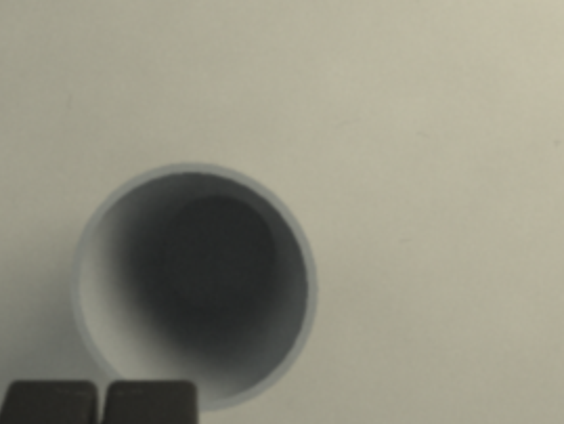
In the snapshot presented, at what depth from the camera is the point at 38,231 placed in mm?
389

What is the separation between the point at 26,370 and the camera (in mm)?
392

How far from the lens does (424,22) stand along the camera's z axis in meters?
0.38

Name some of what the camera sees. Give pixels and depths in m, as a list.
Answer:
- cup (196, 282): 0.385 m

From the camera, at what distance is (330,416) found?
39.2cm

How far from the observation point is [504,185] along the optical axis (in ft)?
1.27

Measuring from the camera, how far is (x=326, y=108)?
15.14 inches
